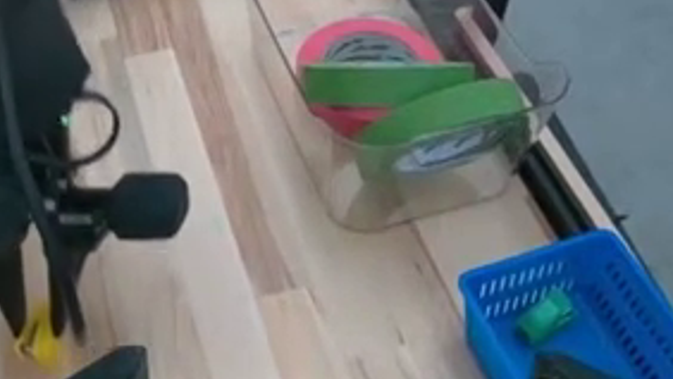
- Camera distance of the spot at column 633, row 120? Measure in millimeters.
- 1914 millimeters.
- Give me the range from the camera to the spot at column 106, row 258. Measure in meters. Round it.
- 0.54 meters.
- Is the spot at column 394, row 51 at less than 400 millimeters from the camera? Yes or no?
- No.
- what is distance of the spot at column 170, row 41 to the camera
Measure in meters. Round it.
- 0.69 meters.
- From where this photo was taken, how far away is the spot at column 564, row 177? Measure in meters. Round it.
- 0.60 meters.
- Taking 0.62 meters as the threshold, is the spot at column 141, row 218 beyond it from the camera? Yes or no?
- No.
